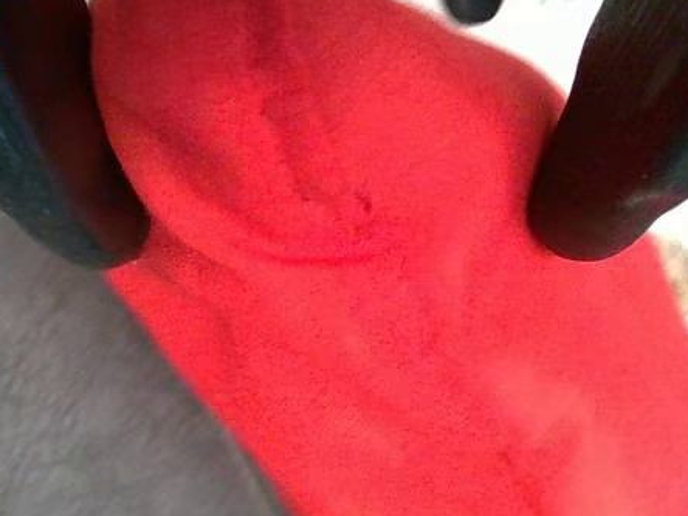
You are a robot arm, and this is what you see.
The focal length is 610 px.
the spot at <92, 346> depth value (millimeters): 184
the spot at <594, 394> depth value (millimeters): 112
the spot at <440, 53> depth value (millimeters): 82
